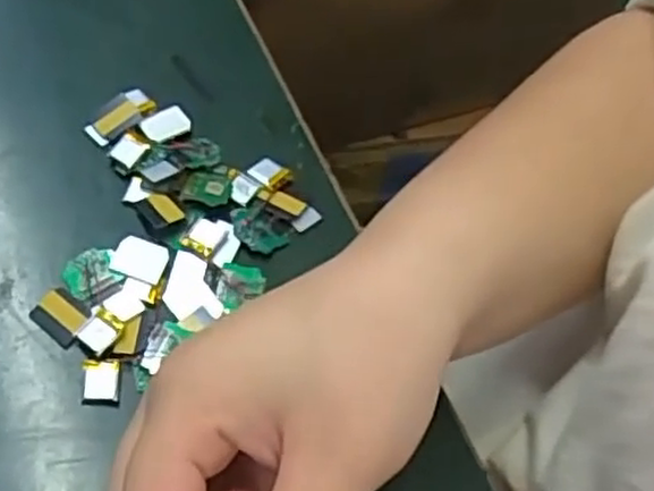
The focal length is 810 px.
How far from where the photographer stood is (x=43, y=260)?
0.325m

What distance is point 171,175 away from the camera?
0.355m

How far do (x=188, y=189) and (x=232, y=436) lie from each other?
0.162m

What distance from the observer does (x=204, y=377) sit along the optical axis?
22.1cm

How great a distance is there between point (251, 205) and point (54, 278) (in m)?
0.094

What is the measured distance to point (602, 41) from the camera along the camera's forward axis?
1.179 ft

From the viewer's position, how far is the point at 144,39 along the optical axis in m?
0.409

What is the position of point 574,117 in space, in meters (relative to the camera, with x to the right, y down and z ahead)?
(0.086, -0.045, 0.315)

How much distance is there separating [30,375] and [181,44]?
194 millimetres

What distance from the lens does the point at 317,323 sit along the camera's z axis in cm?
23.3

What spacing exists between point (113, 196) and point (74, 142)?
36mm

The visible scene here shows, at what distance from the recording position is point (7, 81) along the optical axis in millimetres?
374

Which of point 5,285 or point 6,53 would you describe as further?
point 6,53

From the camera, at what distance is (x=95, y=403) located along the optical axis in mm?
297

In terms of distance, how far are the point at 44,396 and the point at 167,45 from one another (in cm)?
19.7

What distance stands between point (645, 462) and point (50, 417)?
0.196 meters

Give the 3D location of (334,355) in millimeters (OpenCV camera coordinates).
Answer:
(1, 31, 227)

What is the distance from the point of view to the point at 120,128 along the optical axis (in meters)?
0.371

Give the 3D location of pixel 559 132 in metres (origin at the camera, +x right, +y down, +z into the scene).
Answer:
(0.080, -0.040, 0.312)
